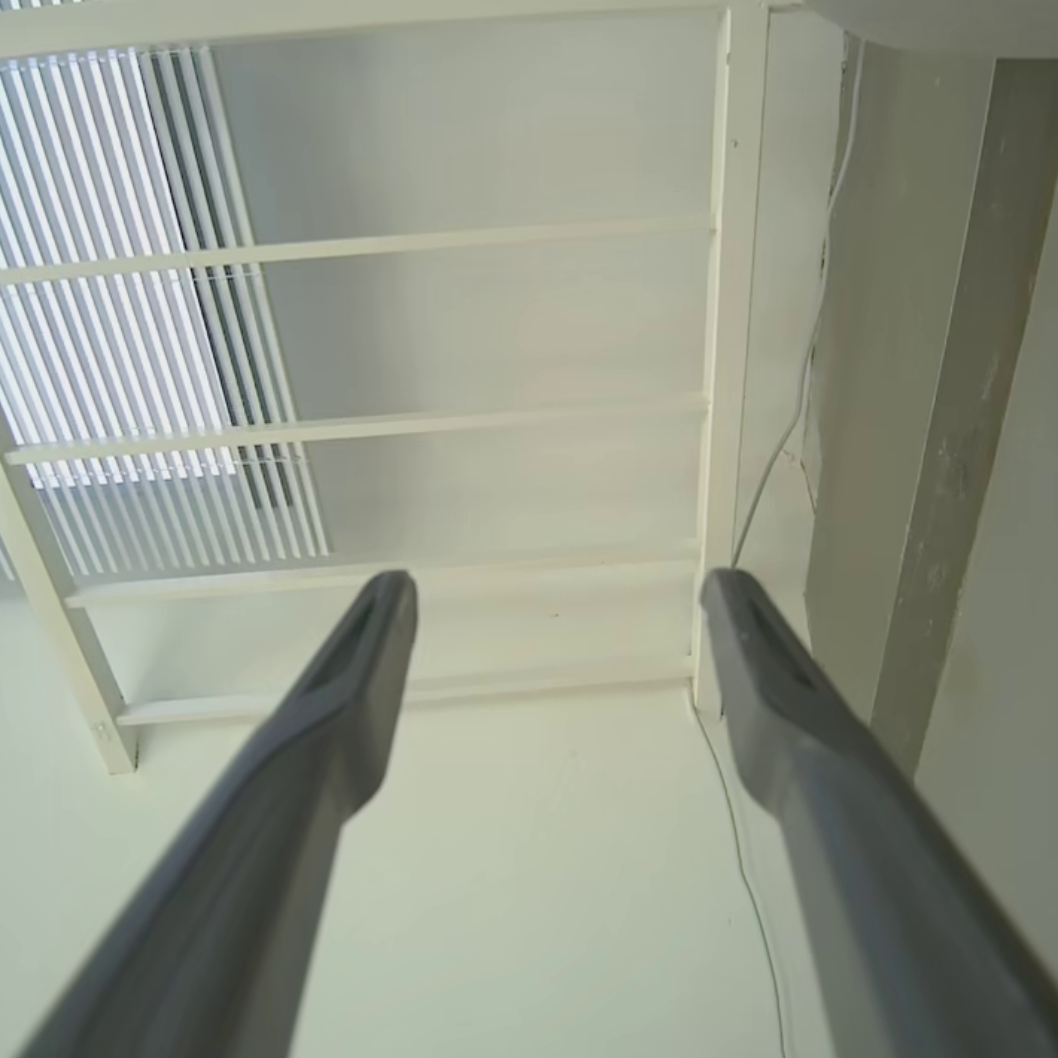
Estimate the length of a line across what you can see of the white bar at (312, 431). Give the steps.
Physical size ≈ 85.7 cm
Endpoints: (4, 455), (706, 401)
Apparent size = √((706 - 4)² + (455 - 401)²) = 704 px
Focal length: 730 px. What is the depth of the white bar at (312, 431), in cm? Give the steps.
Distance from the camera = focal length · physical size / apparent size = 730 · 85.7 / 704 = 88.9 cm
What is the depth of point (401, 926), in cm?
98.4
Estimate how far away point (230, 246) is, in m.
0.850
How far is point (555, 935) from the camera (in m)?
0.974
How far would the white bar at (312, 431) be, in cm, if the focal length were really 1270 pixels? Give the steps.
Distance from the camera = focal length · physical size / apparent size = 1270 · 85.7 / 704 = 154.6 cm
